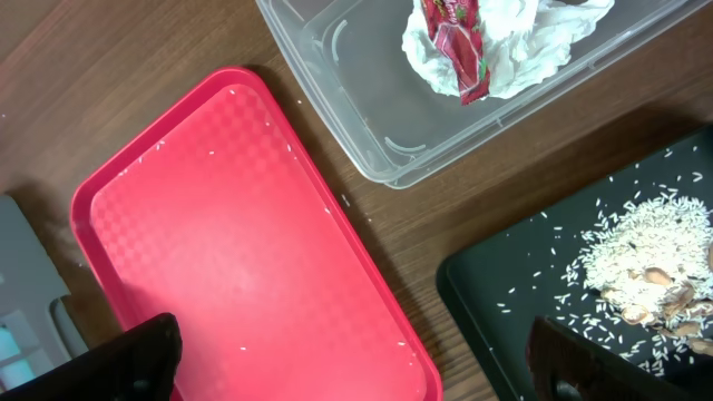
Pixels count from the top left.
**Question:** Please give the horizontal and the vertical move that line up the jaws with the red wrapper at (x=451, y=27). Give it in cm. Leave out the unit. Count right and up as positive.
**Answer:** (+7.9, +7.7)

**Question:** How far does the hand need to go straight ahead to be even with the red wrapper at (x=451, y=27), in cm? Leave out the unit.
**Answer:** 25.7

